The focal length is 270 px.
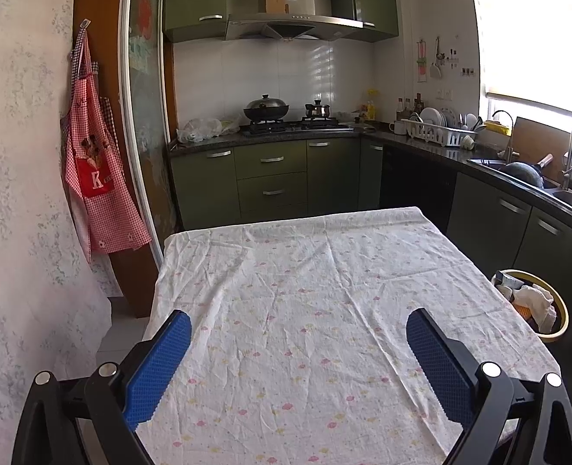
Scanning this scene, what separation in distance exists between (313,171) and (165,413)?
165.3 centimetres

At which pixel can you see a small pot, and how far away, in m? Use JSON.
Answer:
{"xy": [317, 109], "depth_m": 1.790}

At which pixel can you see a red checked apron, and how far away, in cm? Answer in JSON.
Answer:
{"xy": [97, 181], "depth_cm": 83.8}

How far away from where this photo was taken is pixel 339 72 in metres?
1.947

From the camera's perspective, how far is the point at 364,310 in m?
0.368

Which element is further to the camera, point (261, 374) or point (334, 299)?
point (334, 299)

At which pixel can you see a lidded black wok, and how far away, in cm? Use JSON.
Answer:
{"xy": [266, 108], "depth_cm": 162.0}

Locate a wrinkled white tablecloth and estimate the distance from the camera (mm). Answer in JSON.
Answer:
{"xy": [298, 323], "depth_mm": 356}

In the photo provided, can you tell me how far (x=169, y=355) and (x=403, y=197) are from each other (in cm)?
149.7

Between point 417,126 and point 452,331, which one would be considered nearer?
point 452,331

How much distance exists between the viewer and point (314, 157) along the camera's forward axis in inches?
66.64

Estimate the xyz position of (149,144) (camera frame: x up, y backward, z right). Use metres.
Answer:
(0.441, -1.155, -0.682)

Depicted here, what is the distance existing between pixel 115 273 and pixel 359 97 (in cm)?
225.6

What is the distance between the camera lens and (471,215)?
918mm

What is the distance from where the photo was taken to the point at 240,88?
183.8cm

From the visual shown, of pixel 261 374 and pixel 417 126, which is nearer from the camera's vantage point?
pixel 261 374

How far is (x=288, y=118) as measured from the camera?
201.4 centimetres

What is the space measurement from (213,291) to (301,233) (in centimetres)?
23.4

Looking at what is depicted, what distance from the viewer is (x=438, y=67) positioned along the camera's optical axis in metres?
1.384

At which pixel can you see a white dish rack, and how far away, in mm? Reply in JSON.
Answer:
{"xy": [436, 131], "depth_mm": 1284}

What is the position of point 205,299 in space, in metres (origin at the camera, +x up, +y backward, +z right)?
(-0.107, -0.407, -0.130)

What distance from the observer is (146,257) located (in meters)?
1.075
